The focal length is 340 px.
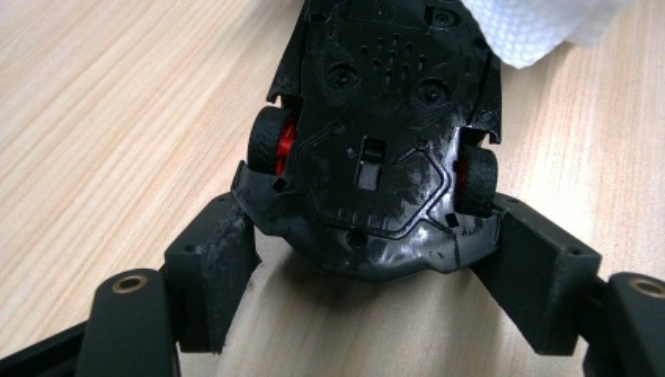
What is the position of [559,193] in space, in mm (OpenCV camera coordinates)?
(76, 2, 113)

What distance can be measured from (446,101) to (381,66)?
18 millimetres

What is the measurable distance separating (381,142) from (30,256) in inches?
5.58

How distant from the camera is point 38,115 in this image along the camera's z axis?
16.6 cm

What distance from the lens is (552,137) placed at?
4.84 inches

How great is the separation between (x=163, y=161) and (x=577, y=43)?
180mm

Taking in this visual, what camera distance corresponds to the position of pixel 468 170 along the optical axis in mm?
79

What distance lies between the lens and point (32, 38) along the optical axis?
7.78 inches

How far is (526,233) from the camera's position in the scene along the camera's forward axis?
0.073 meters

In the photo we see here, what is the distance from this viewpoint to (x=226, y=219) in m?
0.079

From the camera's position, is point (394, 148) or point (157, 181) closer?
point (394, 148)

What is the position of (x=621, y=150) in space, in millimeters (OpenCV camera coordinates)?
(100, -13, 117)

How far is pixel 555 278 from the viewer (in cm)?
6.5

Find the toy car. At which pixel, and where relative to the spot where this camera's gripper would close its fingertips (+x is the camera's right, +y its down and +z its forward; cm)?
[377,150], offset (0.1, -1.7, -3.0)

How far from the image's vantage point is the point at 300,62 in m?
0.091

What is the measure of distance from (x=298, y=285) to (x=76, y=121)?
137 mm

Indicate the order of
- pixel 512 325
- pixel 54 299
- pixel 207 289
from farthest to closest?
pixel 54 299
pixel 512 325
pixel 207 289

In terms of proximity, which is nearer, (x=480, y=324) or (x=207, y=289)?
(x=207, y=289)
